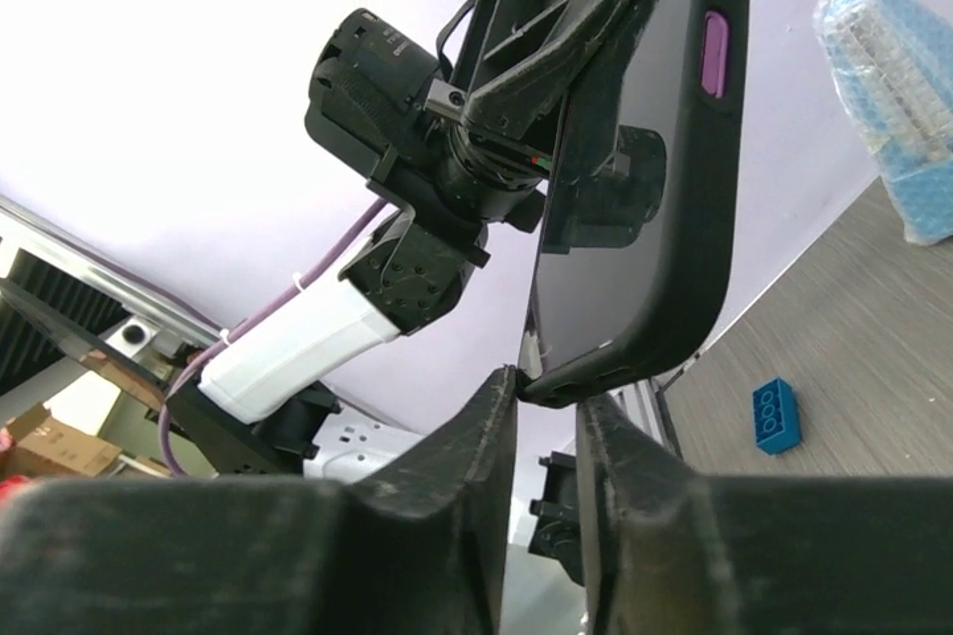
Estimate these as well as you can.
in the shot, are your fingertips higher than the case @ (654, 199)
No
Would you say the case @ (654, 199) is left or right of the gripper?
Right
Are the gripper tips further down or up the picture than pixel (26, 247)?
Down
